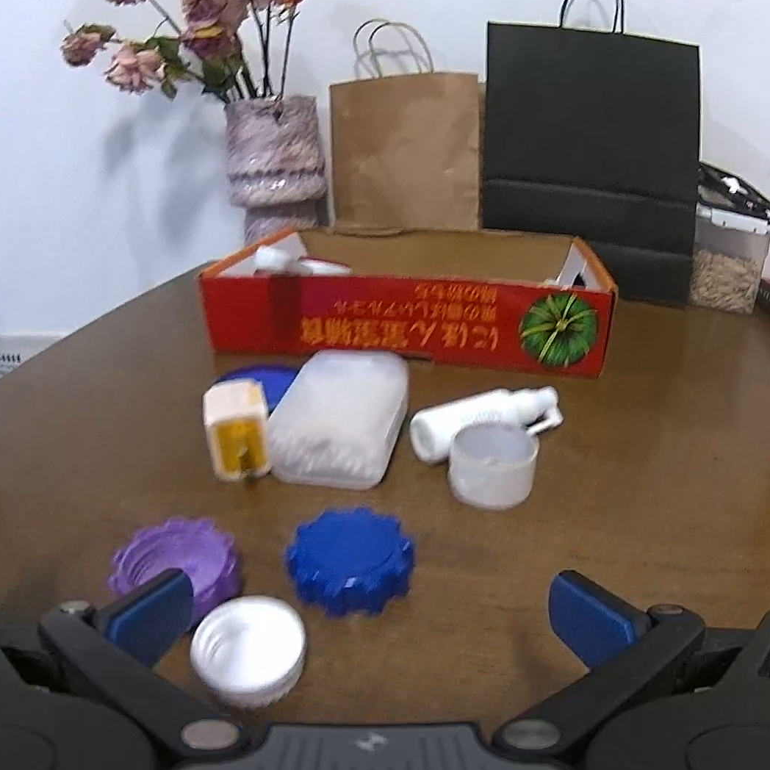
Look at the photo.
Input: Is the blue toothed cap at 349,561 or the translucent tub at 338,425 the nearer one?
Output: The blue toothed cap is closest.
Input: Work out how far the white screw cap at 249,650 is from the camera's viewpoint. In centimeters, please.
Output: Estimated at 18.4 cm.
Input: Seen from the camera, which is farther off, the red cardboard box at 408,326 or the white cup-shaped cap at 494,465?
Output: My answer is the red cardboard box.
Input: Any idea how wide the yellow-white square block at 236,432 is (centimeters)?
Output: I'd say 3.3 cm.
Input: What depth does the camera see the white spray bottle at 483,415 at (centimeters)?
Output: Maybe 30.5 cm.
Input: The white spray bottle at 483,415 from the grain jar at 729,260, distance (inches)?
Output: Best guess: 19.4 in.
